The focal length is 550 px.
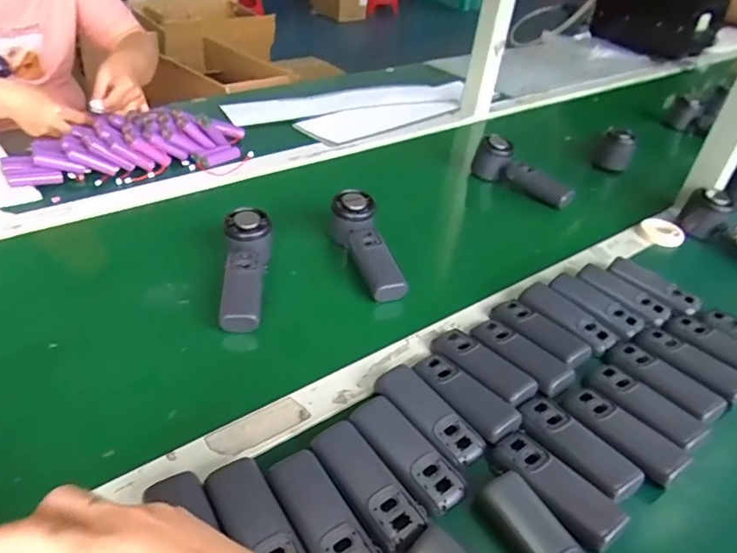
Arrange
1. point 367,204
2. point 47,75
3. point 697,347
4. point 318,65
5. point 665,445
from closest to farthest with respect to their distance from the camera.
point 665,445
point 697,347
point 367,204
point 47,75
point 318,65

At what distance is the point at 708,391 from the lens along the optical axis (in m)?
0.528

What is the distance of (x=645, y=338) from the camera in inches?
23.14

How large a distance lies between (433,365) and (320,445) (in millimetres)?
142

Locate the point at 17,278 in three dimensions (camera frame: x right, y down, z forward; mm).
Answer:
(-546, 3, 815)

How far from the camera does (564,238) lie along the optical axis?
34.43 inches

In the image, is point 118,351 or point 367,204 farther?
point 118,351

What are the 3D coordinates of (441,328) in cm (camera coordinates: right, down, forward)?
(7.6, 5.5, 58.5)

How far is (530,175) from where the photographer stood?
0.840m

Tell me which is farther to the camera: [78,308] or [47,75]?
[47,75]

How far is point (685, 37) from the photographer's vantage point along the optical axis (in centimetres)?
147.1

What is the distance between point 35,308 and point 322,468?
0.653m

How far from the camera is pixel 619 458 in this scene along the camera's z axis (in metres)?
0.458

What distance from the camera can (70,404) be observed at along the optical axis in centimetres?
86.5

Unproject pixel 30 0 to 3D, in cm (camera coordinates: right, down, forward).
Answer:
(-61.8, -50.5, 97.3)

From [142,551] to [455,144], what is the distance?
1004 mm

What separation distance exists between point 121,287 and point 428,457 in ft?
2.129

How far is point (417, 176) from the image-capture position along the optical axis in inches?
46.62

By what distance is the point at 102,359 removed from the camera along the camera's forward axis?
0.877 m

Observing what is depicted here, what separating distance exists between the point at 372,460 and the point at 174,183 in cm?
53.4

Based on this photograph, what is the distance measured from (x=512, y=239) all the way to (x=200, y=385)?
571 millimetres

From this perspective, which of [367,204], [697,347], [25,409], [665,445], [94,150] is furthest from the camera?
[25,409]

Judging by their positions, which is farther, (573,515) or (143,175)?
(143,175)
